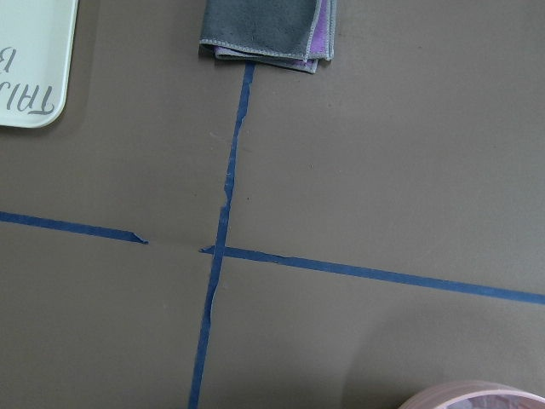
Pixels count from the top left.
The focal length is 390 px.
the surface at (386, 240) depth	409 millimeters
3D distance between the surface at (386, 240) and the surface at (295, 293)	108 millimeters
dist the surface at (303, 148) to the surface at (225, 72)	115 millimeters
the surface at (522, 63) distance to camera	416 millimeters
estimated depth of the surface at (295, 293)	406 millimeters
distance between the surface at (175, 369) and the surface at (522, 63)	483 millimeters
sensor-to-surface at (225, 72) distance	416 millimeters
